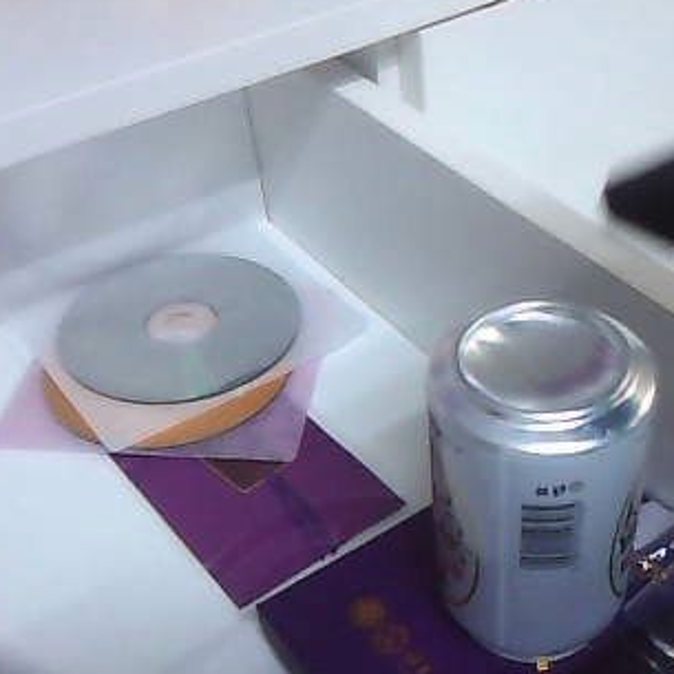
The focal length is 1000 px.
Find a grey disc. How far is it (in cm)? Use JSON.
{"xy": [140, 339], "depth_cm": 49.8}
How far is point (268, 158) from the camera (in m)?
0.546
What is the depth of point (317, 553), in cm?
40.8
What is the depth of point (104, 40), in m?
0.396
